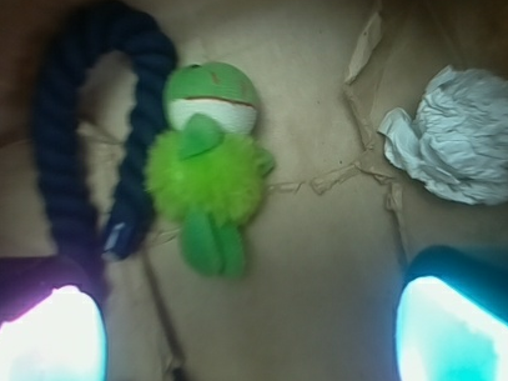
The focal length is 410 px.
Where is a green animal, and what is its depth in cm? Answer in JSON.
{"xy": [209, 168], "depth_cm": 13.9}
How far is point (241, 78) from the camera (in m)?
0.149
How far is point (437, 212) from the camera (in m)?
0.158
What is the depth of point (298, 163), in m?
0.166
